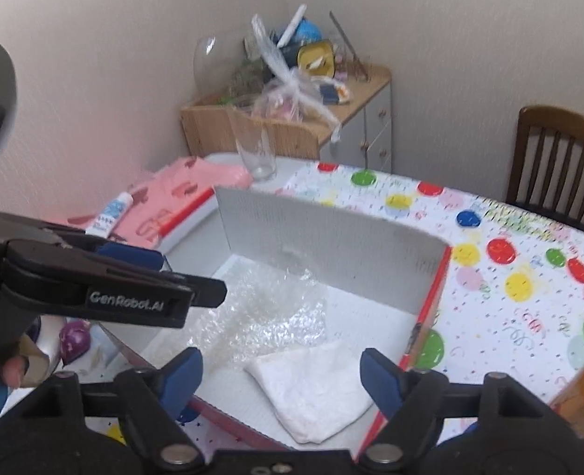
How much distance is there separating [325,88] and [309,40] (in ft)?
0.86

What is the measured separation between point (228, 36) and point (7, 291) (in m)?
0.79

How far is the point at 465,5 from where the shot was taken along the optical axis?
0.77 m

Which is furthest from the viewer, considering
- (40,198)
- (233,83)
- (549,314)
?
(233,83)

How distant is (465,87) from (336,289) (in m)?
0.92

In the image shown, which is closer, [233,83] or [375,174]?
[375,174]

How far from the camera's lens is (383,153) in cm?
107.6

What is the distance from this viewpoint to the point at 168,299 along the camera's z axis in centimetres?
14.6

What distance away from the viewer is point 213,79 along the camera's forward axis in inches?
28.92

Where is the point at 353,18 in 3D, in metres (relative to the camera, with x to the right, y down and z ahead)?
(0.202, -0.723, 0.967)

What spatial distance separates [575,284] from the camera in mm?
344

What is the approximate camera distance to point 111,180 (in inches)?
25.55

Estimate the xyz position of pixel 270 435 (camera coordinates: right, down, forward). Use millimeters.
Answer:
(-19, 175, 274)

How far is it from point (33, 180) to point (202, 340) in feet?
1.45

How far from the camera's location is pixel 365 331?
350 mm

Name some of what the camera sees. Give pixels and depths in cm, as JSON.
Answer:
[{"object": "crumpled white cloth", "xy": [315, 389], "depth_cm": 29.2}]

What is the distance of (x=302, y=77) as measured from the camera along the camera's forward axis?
28.83 inches

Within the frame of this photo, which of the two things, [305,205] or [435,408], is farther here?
[305,205]
